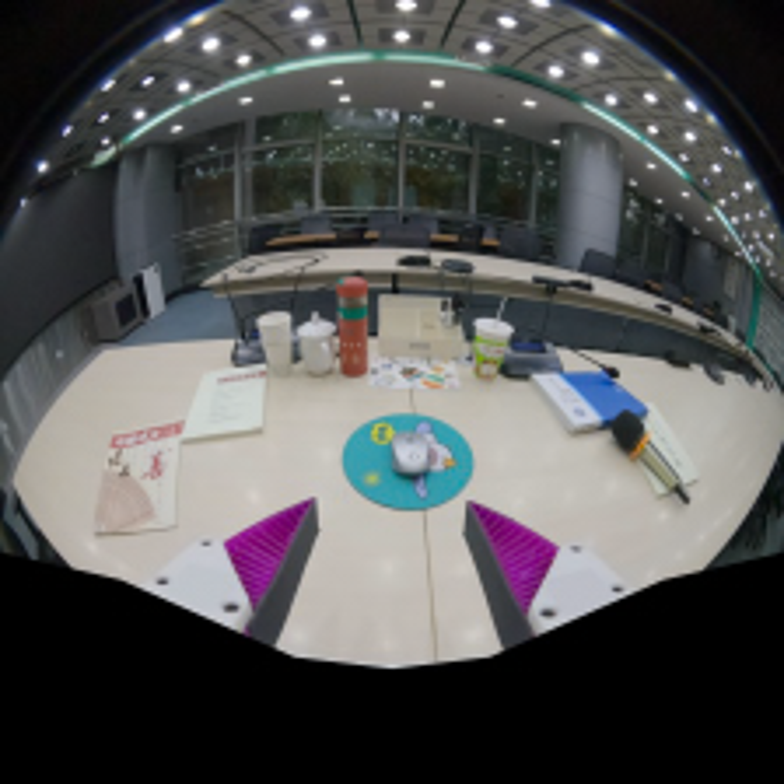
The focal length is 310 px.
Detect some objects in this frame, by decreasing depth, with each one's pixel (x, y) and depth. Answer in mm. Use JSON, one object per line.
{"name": "black microphone", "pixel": [547, 285], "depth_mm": 1701}
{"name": "beige box", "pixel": [407, 327], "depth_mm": 808}
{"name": "black microphone", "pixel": [246, 351], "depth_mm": 755}
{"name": "sticker sheet", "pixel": [386, 372], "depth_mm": 740}
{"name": "white paper cup", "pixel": [278, 355], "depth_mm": 675}
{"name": "white lidded mug", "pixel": [316, 341], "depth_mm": 657}
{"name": "blue folder", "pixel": [603, 393], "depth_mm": 644}
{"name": "white paper cup", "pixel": [491, 334], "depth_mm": 641}
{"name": "red bottle", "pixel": [351, 313], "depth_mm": 635}
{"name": "white paper cup", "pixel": [274, 327], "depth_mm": 625}
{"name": "beige booklet", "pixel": [229, 400], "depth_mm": 602}
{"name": "teal round mouse pad", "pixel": [365, 453], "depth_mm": 514}
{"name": "silver computer mouse", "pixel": [411, 456], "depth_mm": 468}

